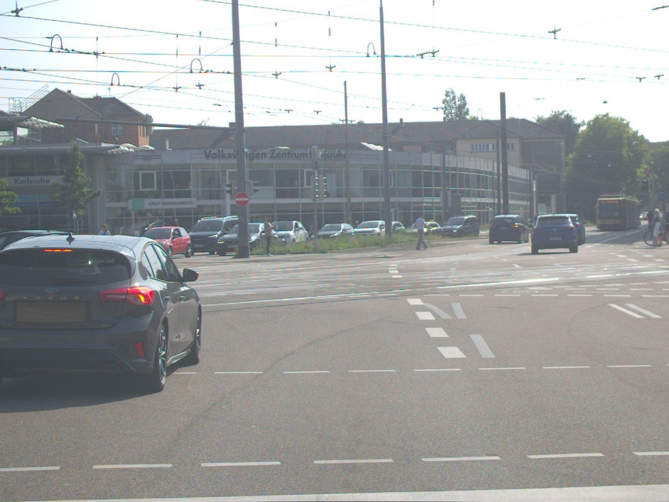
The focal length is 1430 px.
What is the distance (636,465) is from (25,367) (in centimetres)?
541

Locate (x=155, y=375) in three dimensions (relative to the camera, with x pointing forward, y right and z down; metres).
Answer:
(12.46, -1.55, 1.07)

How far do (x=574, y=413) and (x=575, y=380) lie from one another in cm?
267

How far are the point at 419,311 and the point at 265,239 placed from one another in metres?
42.0

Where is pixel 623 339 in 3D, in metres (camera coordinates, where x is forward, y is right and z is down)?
(18.88, 3.82, 1.17)

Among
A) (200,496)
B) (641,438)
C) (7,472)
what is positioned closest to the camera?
(200,496)

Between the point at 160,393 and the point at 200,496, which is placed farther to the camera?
the point at 160,393

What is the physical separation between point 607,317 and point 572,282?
8.96 meters

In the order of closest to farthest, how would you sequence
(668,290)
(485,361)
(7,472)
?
(7,472) < (485,361) < (668,290)

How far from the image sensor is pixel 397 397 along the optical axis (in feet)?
42.2

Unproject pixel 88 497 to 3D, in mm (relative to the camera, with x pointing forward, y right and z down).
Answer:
(8114, -1391, 1381)

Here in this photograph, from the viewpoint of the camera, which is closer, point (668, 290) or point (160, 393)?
point (160, 393)

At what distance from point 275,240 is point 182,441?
53.9 meters

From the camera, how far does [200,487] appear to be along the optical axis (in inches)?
331

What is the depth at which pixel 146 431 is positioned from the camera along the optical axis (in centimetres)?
1069

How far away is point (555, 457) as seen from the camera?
9.46 m

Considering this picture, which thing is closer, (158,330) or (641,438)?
(641,438)

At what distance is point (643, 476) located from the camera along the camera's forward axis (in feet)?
28.7

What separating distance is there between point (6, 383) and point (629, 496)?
6.49m

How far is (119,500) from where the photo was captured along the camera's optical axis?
8022 mm

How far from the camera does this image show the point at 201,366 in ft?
50.4

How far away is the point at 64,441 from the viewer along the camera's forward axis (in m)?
10.2

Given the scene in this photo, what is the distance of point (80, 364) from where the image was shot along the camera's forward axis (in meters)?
12.0
